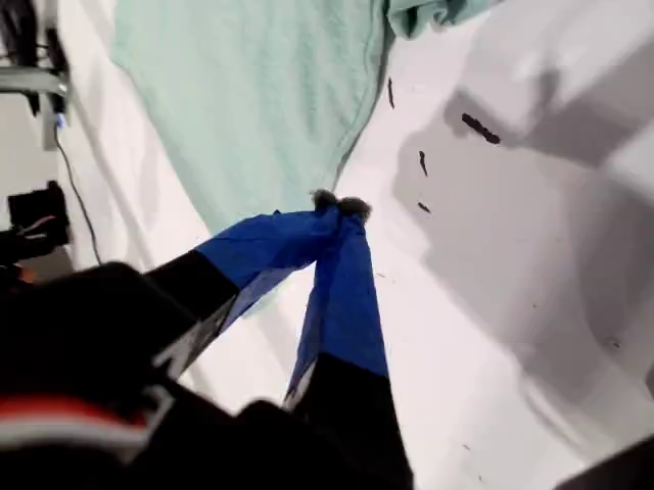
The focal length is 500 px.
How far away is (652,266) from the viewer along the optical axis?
0.453 ft

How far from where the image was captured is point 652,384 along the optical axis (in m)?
0.14

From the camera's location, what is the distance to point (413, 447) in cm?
23.1
